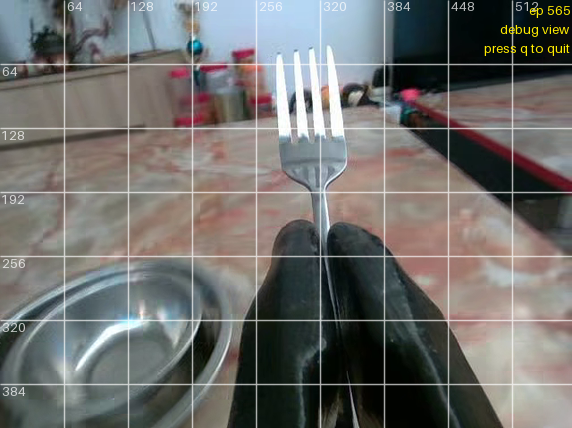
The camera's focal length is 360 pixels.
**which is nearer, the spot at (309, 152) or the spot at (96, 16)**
The spot at (309, 152)

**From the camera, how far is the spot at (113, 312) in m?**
0.204 m

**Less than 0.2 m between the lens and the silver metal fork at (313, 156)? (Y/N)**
Y

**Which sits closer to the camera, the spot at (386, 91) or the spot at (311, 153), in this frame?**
The spot at (311, 153)

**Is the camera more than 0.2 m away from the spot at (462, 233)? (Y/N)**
Y

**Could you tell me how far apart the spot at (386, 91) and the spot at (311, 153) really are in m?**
1.083 m

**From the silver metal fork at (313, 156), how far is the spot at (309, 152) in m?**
0.002 m

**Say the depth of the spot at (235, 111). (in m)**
0.989 m

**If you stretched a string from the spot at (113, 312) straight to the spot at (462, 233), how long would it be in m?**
0.272 m

